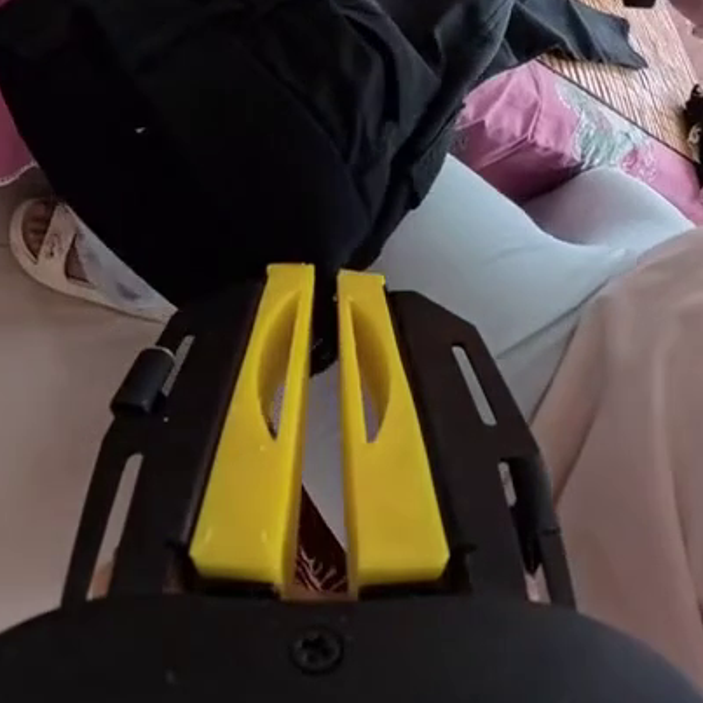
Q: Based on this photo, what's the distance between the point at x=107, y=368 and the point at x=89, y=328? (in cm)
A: I'd say 6.9 cm.
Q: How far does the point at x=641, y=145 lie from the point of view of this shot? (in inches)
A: 28.4 in from the camera.
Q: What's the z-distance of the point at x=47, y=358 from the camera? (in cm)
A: Depth: 67.4 cm.
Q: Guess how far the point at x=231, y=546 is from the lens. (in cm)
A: Depth: 6.8 cm.
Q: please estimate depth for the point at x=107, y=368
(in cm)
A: The depth is 72.7 cm.
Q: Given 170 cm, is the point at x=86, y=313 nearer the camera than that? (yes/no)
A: yes
